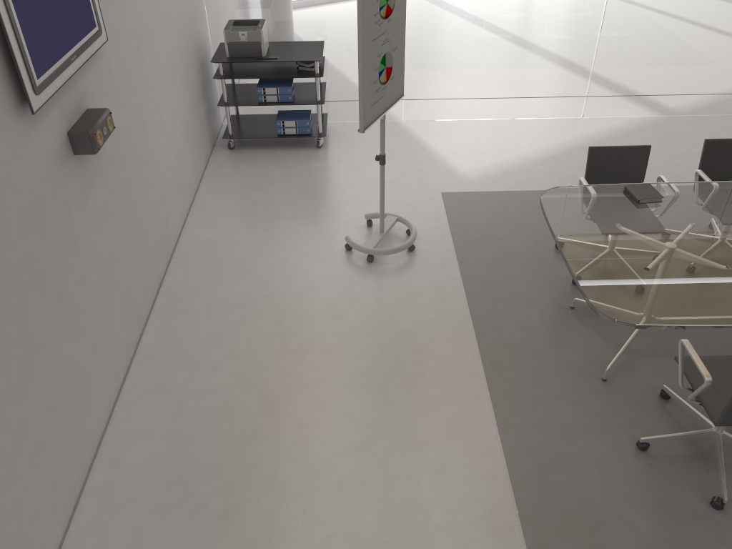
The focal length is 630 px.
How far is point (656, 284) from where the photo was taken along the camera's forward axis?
125 inches

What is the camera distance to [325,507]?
3004 mm

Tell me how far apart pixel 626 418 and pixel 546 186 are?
101 inches

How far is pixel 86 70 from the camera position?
3257 mm

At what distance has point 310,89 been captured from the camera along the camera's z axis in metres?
6.10

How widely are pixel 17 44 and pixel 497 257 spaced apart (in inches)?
128

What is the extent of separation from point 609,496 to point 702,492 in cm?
45

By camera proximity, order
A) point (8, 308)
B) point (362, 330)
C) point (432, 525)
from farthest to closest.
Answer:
1. point (362, 330)
2. point (432, 525)
3. point (8, 308)

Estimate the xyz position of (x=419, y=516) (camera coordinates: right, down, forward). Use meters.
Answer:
(0.25, 1.13, 2.97)

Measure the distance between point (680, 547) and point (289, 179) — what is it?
405 centimetres

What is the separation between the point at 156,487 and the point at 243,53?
12.9ft

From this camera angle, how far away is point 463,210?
203 inches

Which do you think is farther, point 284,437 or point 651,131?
point 651,131

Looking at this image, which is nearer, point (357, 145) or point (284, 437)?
point (284, 437)

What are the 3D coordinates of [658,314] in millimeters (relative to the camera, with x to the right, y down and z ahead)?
(1382, 191, 2994)

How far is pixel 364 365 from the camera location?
148 inches

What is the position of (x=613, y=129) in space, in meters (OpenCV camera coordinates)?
(2.49, -1.46, 6.38)

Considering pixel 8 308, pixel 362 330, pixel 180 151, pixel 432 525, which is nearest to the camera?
pixel 8 308

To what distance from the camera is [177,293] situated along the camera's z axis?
433cm

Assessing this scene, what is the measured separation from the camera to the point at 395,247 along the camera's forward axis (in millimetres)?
4546

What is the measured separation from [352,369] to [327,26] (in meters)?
3.71

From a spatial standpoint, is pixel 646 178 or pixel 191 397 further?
pixel 646 178

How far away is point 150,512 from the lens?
9.83 feet
